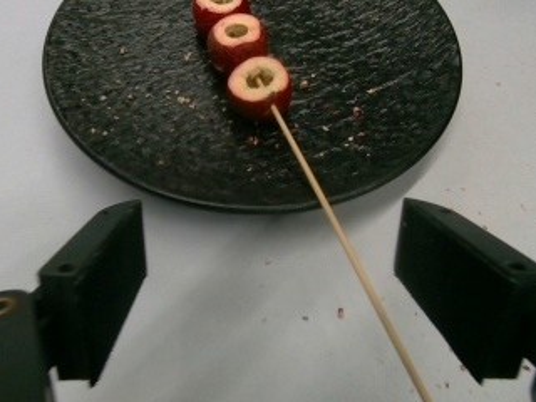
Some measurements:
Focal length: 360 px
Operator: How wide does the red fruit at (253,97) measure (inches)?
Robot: 1.1 inches.
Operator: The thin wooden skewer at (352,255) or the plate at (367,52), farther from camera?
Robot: The plate.
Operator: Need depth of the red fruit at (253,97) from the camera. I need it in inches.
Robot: 6.4 inches.
